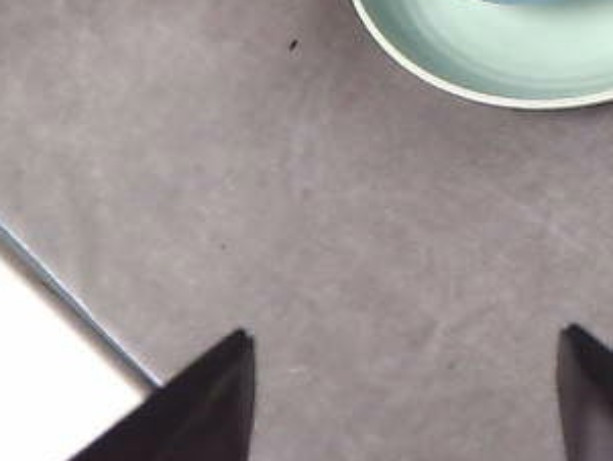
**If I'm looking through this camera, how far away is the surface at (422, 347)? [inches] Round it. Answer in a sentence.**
The z-distance from the camera to the surface at (422, 347) is 14 inches.

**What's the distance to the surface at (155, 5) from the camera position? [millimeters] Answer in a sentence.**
From where the picture was taken, the surface at (155, 5) is about 465 millimeters away.

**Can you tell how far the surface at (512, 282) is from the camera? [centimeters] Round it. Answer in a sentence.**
Looking through the camera, the surface at (512, 282) is about 34 centimeters away.

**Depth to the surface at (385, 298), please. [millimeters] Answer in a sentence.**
From where the picture was taken, the surface at (385, 298) is about 365 millimeters away.

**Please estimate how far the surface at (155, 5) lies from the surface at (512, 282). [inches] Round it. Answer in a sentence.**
The segment joining the surface at (155, 5) and the surface at (512, 282) has a length of 9 inches.

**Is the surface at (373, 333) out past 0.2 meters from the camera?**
Yes

